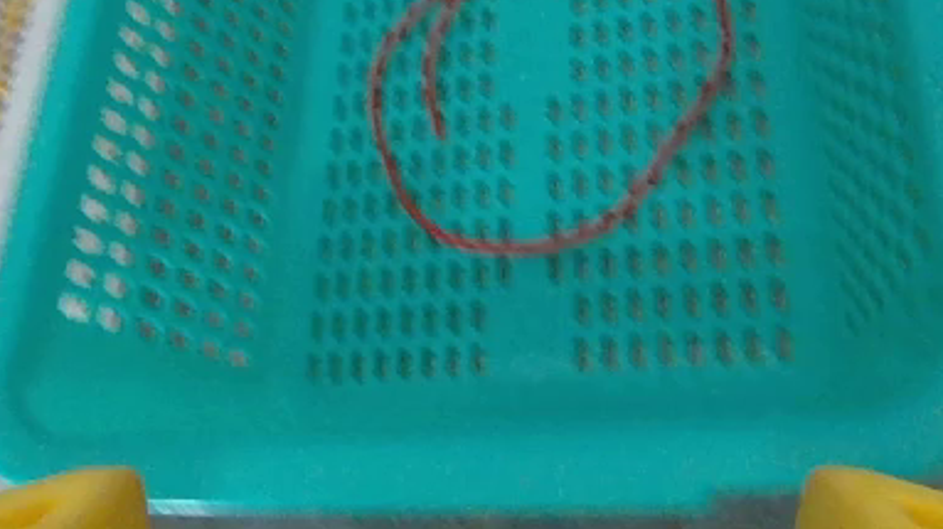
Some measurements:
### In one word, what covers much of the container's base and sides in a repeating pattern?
Holes

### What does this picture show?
A thin red cord lies curved in a teal plastic basket full of small holes, with two yellow gripper fingertips at the bottom edge of the view.

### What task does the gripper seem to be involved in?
It seems to be picking up a red cord from a basket or placing it there.

### The teal basket at pixel (486,468) within 30 centimetres of the fingers' ends?
Yep.

